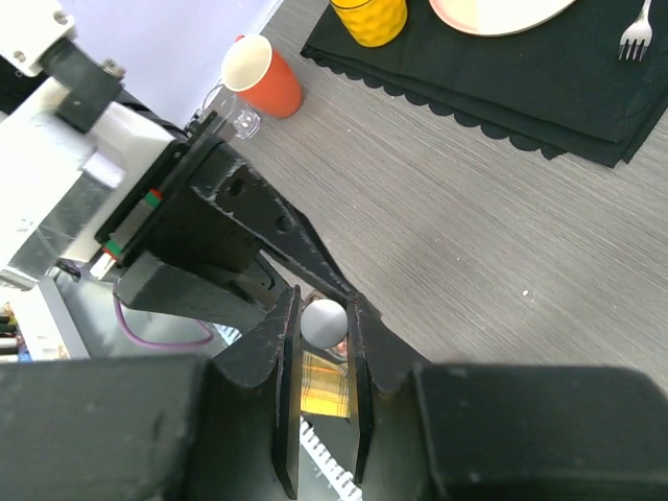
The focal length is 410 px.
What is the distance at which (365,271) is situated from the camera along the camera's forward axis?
521 mm

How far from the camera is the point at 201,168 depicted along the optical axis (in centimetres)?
15.3

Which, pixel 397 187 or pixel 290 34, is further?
pixel 290 34

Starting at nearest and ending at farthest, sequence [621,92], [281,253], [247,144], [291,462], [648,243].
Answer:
1. [291,462]
2. [281,253]
3. [648,243]
4. [621,92]
5. [247,144]

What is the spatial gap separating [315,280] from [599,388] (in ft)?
0.55

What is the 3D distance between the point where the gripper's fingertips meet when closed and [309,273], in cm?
4.7

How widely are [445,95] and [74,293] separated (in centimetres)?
73.4

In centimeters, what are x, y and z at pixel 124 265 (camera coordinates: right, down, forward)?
(-7.9, 0.6, 15.2)

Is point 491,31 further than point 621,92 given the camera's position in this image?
Yes

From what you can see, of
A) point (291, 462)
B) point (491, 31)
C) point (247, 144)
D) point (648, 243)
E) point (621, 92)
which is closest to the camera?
point (291, 462)

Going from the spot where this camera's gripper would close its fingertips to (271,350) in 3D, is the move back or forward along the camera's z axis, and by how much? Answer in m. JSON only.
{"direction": "back", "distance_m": 0.062}

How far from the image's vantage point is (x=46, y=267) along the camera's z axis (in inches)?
4.17

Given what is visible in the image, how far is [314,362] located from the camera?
0.47 m

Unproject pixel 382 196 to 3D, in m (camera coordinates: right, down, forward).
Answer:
(0.061, -0.069, 0.530)

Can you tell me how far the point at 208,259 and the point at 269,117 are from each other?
1.616 feet

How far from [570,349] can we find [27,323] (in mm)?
860

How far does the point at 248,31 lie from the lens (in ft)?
2.31

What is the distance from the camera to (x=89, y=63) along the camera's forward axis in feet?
0.34

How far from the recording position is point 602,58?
0.44 m

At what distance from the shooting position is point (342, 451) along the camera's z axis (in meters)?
0.49

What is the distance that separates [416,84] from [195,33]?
388 mm

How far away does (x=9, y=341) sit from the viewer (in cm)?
72.7

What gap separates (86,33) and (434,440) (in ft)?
2.38

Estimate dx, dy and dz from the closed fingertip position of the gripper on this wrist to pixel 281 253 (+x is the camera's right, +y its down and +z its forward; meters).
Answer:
(-0.022, -0.017, 0.037)

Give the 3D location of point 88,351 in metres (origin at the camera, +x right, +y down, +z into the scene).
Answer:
(-0.437, 0.179, 0.716)

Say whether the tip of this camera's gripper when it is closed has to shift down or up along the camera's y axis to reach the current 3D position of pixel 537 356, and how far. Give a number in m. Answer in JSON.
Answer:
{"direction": "down", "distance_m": 0.092}

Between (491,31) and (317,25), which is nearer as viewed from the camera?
(491,31)
